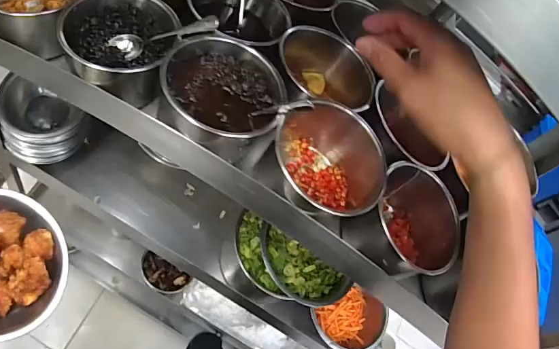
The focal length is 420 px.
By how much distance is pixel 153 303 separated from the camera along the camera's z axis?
3.944 feet

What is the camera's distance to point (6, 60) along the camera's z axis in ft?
1.279

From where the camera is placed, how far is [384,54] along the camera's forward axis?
12.50 inches

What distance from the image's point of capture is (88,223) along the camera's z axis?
100.0 centimetres

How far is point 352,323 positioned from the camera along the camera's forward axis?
750 mm

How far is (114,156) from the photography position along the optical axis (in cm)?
73.6

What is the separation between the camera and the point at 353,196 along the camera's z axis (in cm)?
47.6

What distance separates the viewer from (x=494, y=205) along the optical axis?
0.271m
